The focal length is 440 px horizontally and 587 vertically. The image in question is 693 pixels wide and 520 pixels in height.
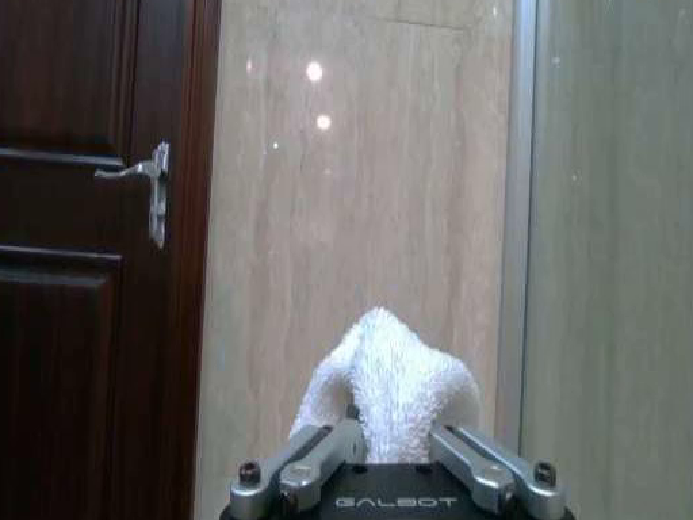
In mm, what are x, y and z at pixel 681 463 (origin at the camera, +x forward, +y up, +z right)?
(387, -142, 310)

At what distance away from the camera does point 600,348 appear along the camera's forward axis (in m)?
0.535

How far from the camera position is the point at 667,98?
43.6cm

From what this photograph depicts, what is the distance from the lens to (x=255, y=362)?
0.740 meters

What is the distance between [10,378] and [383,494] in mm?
958

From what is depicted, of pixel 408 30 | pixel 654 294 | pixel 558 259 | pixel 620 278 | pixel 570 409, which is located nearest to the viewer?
pixel 654 294

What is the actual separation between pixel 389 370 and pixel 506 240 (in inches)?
25.19

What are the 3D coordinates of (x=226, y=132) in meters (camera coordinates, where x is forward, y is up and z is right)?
(0.754, 0.164, -0.205)

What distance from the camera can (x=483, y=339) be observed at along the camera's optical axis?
75.5 centimetres

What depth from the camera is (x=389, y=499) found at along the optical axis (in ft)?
0.409

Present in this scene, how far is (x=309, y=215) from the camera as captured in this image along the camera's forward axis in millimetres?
753

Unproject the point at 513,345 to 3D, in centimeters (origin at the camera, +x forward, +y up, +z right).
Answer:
(72.1, -10.8, 28.1)

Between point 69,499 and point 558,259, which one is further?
point 69,499

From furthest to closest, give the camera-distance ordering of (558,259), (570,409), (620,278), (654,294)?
1. (558,259)
2. (570,409)
3. (620,278)
4. (654,294)

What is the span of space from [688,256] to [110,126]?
0.918 meters

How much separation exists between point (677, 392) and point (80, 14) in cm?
105.1

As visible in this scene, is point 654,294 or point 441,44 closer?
point 654,294

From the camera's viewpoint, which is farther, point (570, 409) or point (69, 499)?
point (69, 499)

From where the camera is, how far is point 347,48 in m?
0.768

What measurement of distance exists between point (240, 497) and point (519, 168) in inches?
28.71

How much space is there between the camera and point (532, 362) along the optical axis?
69.6 centimetres

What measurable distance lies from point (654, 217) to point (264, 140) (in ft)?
1.875

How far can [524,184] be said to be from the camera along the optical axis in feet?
2.427
